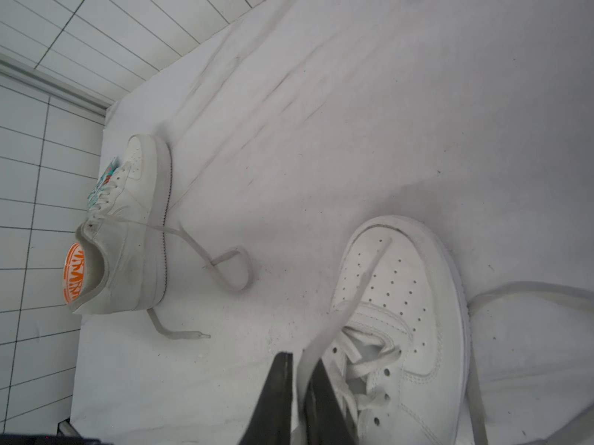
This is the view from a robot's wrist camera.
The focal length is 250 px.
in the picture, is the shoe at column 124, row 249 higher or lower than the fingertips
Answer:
higher
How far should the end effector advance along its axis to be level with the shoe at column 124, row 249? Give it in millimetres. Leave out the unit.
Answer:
247
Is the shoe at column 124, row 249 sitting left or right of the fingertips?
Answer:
left
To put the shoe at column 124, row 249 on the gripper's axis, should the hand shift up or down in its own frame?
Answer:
down
